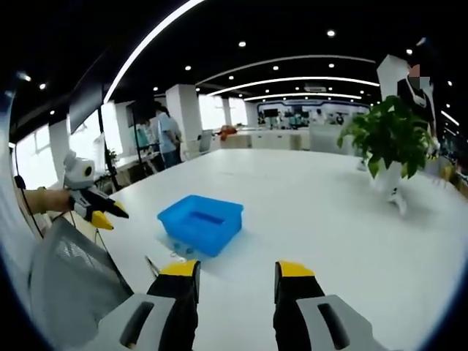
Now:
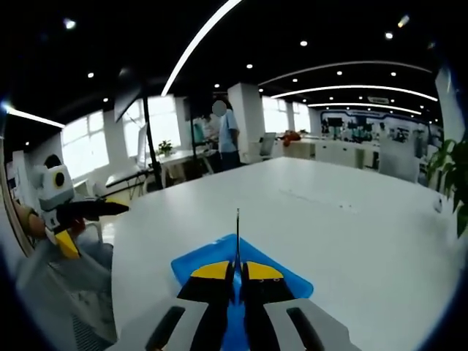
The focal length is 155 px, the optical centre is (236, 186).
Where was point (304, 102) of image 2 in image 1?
[240, 96]
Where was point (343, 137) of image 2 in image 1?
[280, 125]
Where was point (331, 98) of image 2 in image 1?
[267, 91]
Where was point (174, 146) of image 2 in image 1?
[117, 154]
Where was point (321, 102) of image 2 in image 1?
[257, 96]
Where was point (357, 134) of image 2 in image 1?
[293, 122]
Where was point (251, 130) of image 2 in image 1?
[189, 129]
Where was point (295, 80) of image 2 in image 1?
[231, 77]
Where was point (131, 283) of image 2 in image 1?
[126, 249]
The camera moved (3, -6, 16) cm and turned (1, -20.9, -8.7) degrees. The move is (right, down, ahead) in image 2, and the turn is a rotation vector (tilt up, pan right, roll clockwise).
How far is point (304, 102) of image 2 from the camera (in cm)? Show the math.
Match in image 1: (240, 96)
Lens distortion: too large to triangulate
Estimated depth: about 533.9 cm
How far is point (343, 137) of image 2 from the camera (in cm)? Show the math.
Match in image 1: (280, 125)
Lens distortion: too large to triangulate
Estimated depth: about 413.4 cm
